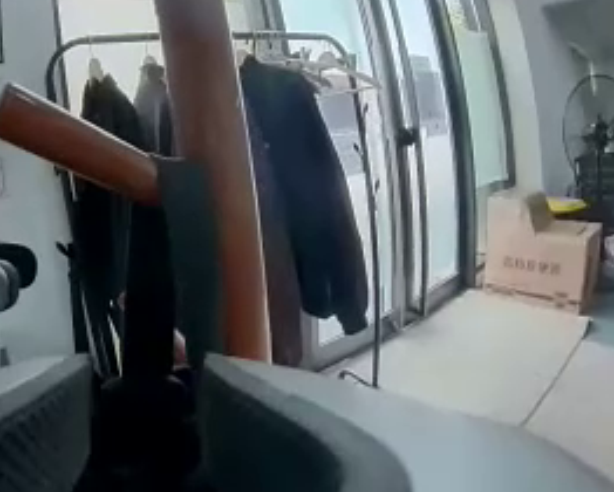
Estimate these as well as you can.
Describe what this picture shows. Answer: Dark clothes hang on a metal rack by glass doors in a bright room, with a brown pole in front and a cardboard box on the floor to the right.
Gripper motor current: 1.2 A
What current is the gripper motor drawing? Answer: 1.2 A
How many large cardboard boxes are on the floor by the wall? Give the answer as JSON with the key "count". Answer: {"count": 1}
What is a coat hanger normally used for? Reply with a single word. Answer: Hanging
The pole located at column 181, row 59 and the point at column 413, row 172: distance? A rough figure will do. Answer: The distance is about 2191 millimeters.
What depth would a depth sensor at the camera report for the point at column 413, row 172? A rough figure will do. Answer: Depth: 2182 millimeters.
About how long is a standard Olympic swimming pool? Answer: 50 metres
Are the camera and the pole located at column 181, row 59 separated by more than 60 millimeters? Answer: Yes.
